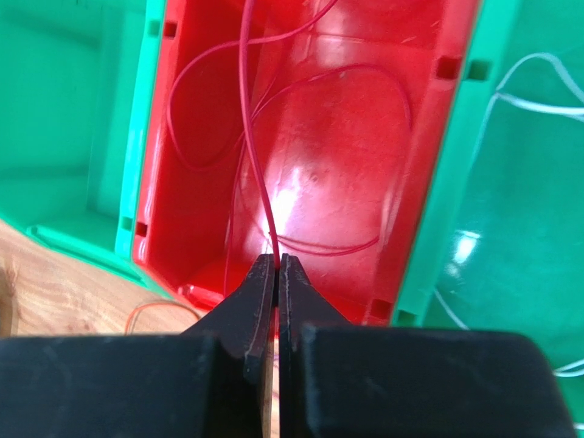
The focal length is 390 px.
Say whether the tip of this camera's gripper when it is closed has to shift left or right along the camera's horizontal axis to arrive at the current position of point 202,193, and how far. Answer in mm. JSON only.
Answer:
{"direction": "left", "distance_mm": 42}

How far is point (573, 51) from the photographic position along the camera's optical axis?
17.9cm

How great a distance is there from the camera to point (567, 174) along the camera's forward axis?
0.190 meters

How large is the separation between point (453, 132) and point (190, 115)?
0.115 m

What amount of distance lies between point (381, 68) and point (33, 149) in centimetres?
21.4

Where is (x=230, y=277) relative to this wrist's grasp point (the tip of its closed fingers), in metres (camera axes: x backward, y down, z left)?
(-0.082, 0.018, 0.030)

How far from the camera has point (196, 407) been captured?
32mm

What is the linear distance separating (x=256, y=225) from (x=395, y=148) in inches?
3.72

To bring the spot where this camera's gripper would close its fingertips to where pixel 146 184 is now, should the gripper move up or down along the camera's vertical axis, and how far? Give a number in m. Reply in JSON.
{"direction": "up", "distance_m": 0.033}

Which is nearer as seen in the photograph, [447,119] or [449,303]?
[447,119]

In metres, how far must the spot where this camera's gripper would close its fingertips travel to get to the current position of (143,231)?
0.072

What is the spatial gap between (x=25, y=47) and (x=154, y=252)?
146mm

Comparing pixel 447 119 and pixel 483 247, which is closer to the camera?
pixel 447 119

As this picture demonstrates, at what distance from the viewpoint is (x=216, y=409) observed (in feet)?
0.132

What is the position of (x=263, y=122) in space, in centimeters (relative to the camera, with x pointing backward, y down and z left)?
(-23.5, -5.8, 1.8)

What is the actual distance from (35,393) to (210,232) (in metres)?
0.202

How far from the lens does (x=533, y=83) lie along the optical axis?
0.187m

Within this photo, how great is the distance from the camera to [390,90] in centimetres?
21.0

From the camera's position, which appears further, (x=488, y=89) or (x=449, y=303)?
(x=449, y=303)

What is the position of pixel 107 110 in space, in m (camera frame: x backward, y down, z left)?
(-0.271, -0.077, 0.131)

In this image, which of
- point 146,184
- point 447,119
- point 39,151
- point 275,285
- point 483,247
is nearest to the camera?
point 275,285

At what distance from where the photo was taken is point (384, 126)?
8.41 inches

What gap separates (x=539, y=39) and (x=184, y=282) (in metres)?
0.213

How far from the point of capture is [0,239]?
329mm

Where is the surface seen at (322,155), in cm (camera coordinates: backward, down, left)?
(-22.7, -3.7, -1.7)

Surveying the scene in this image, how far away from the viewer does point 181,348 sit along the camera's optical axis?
33 mm

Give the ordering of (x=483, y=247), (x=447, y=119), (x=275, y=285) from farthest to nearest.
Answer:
(x=483, y=247)
(x=447, y=119)
(x=275, y=285)
